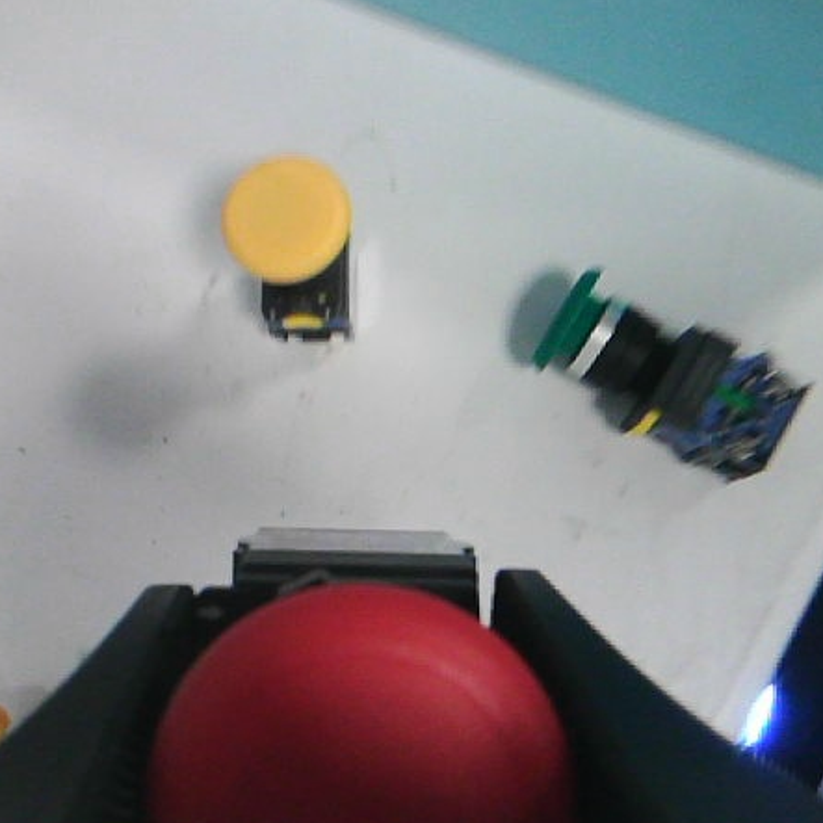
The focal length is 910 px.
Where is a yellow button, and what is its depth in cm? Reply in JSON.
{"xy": [288, 214], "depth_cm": 25.7}
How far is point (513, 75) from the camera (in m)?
0.342
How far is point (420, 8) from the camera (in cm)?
33.6
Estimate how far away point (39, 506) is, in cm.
31.7
